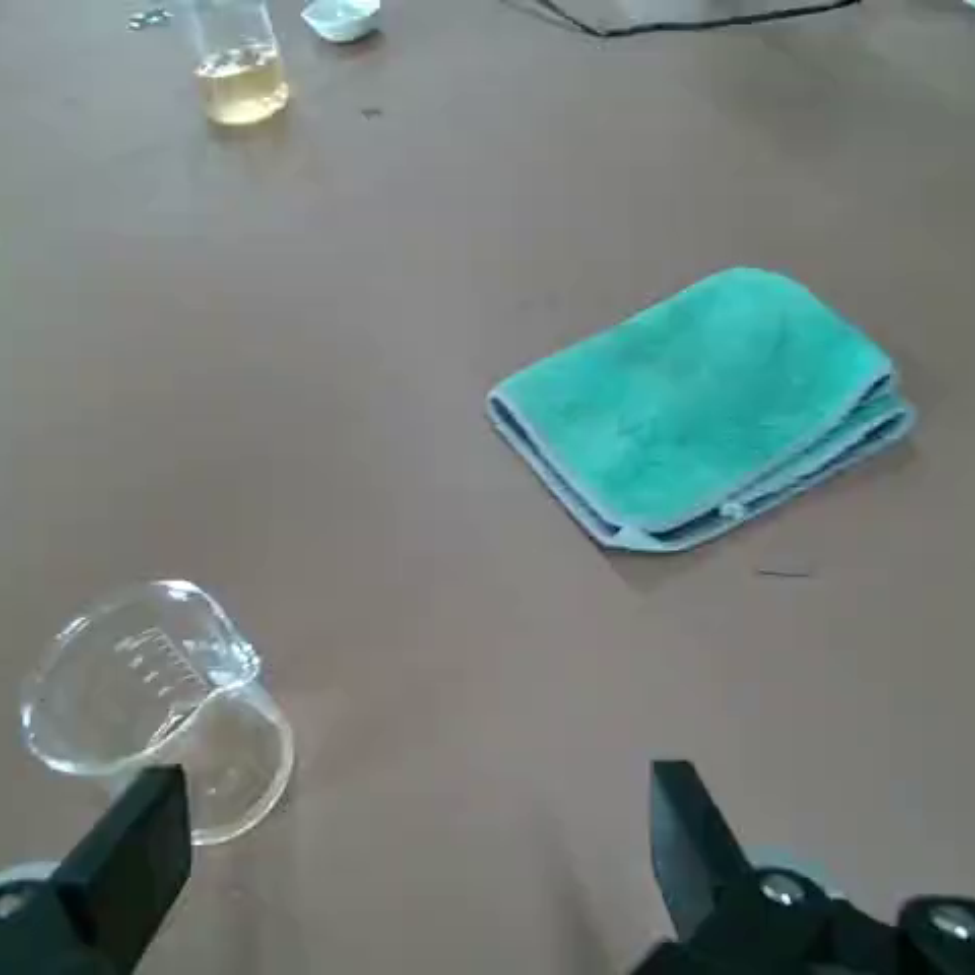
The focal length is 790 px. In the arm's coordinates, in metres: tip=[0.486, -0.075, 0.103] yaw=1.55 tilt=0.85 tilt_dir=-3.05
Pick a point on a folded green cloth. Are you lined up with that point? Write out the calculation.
Folded green cloth: pixel (705, 403)
Spot straight below the gripper: (488, 903)
Offset right in the image ≈ 0.098 m
Offset up in the image ≈ 0.183 m
Image right, in the arm's axes = (cos(yaw), sin(yaw)) = (cos(1.55), sin(1.55)) = (0.021, 1.000)
Image up, in the arm's axes = (-sin(yaw), cos(yaw)) = (-1.000, 0.021)
Move = offset right × image right + offset up × image up = 0.098 × (0.021, 1.000) + 0.183 × (-1.000, 0.021) = (-0.181, 0.102) m
Target = tip + move = (0.486, -0.075) + (-0.181, 0.102) = (0.305, 0.027) m
Length of the move = √((-0.181)² + 0.102²) = 0.208 m
Lined up (within 0.02 m)? 0.208 ≥ 0.02, so no
